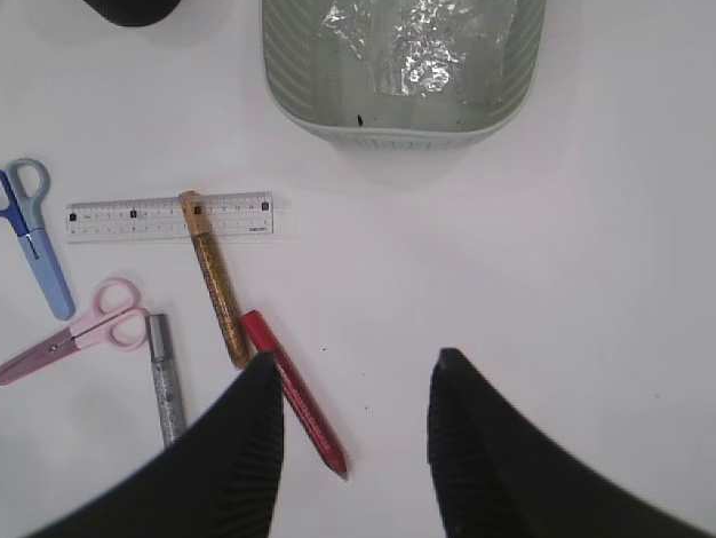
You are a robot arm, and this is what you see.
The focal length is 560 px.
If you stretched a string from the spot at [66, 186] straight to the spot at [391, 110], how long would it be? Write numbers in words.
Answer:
Two hundred forty-seven millimetres.
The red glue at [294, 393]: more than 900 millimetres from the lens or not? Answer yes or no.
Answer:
No.
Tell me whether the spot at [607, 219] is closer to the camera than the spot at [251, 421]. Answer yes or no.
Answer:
No.
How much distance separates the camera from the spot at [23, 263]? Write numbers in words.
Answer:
Four hundred twenty-two millimetres.
